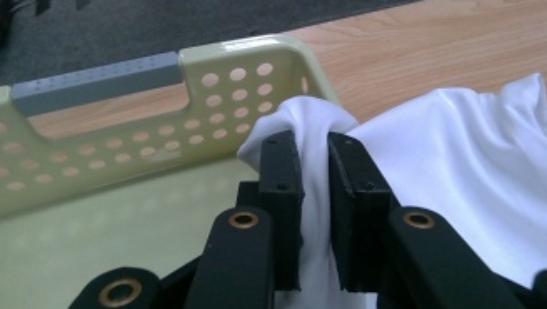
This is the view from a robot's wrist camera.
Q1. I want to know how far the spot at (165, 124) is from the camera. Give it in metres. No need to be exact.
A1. 0.21 metres

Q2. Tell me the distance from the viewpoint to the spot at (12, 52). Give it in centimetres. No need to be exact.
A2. 118 centimetres

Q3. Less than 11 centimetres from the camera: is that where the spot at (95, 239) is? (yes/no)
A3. no

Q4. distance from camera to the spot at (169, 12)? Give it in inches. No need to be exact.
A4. 51 inches

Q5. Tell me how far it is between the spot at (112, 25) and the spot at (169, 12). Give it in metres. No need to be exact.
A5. 0.20 metres

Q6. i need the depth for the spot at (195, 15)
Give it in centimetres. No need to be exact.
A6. 129 centimetres

